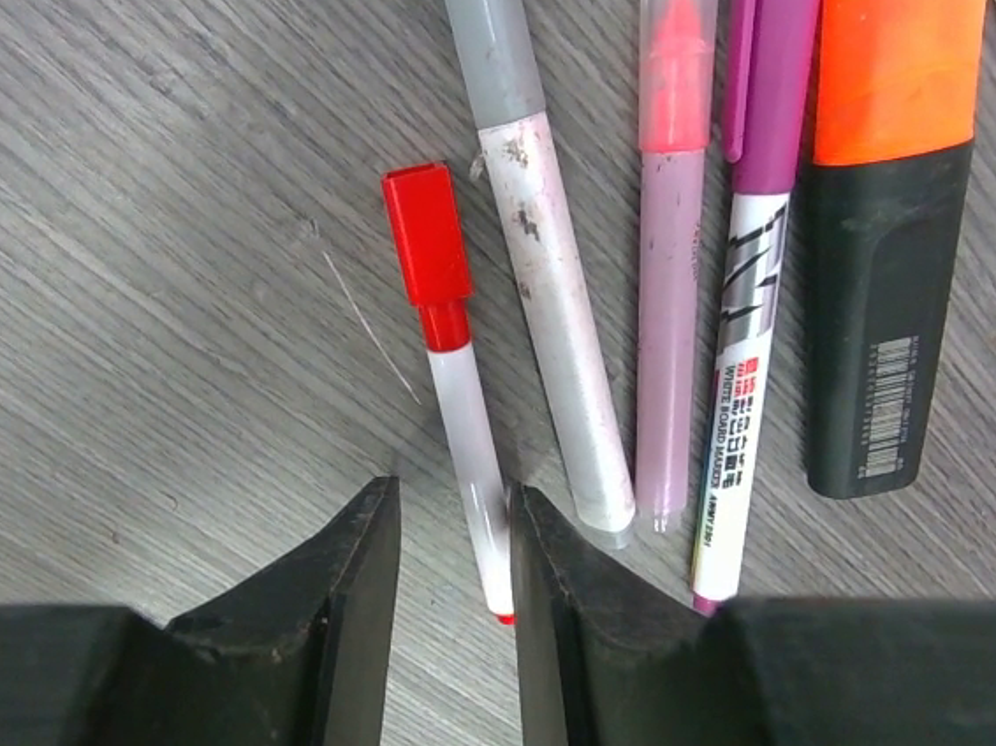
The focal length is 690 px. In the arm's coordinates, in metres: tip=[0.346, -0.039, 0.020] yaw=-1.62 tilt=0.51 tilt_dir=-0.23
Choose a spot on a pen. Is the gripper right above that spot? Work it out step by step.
Pen: pixel (486, 18)
Going straight down, the gripper lands at: (450, 493)
Offset right in the image ~ 0.005 m
Offset up in the image ~ 0.090 m
Image right, in the arm's axes = (cos(yaw), sin(yaw)) = (cos(-1.62), sin(-1.62)) = (-0.049, -0.999)
Image up, in the arm's axes = (-sin(yaw), cos(yaw)) = (0.999, -0.049)
Move = offset right * image right + offset up * image up = 0.005 * (-0.049, -0.999) + 0.090 * (0.999, -0.049) = (0.090, -0.009) m
Target = tip + move = (0.346, -0.039) + (0.090, -0.009) = (0.436, -0.048) m
Length of the move = sqrt(0.090**2 + (-0.009)**2) = 0.090 m
Lined up (within 0.02 m)? 0.090 >= 0.02, so no
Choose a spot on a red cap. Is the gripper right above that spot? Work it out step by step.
Red cap: pixel (416, 192)
Going straight down, the gripper lands at: (450, 493)
Offset right in the image ~ -0.007 m
Offset up in the image ~ 0.063 m
Image right, in the arm's axes = (cos(yaw), sin(yaw)) = (cos(-1.62), sin(-1.62)) = (-0.049, -0.999)
Image up, in the arm's axes = (-sin(yaw), cos(yaw)) = (0.999, -0.049)
Move = offset right * image right + offset up * image up = -0.007 * (-0.049, -0.999) + 0.063 * (0.999, -0.049) = (0.063, 0.004) m
Target = tip + move = (0.346, -0.039) + (0.063, 0.004) = (0.409, -0.035) m
Length of the move = sqrt(0.063**2 + 0.004**2) = 0.063 m
Lined up (within 0.02 m)? 0.063 >= 0.02, so no
